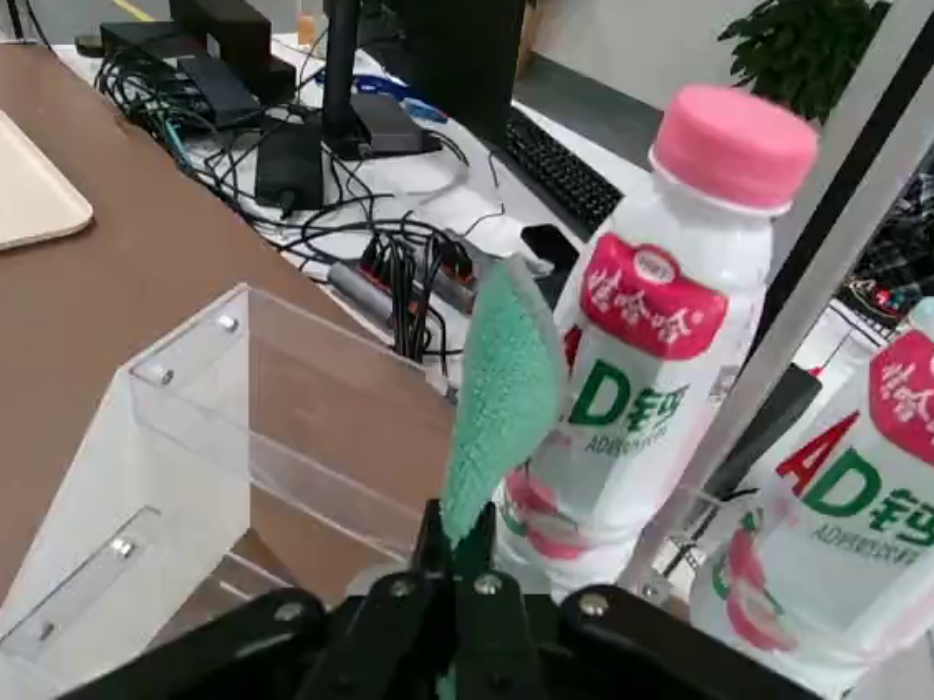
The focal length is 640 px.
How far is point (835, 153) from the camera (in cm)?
27.2
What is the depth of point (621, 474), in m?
0.21
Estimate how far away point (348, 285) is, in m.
0.68
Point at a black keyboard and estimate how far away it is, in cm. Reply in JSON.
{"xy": [573, 191], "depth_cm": 96.3}
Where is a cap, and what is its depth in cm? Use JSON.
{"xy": [727, 144], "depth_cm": 15.4}
